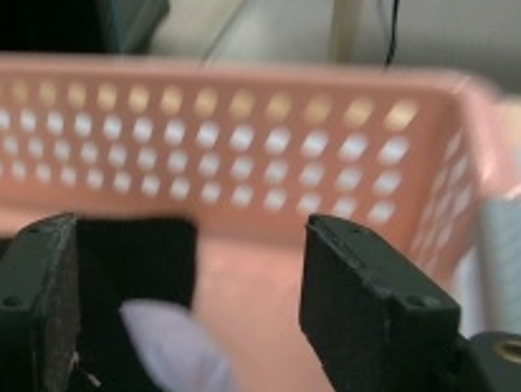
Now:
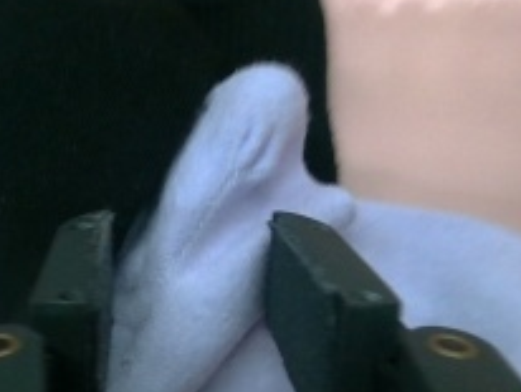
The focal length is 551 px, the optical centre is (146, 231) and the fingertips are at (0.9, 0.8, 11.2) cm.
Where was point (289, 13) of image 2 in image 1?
[174, 264]
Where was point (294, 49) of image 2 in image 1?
[173, 285]
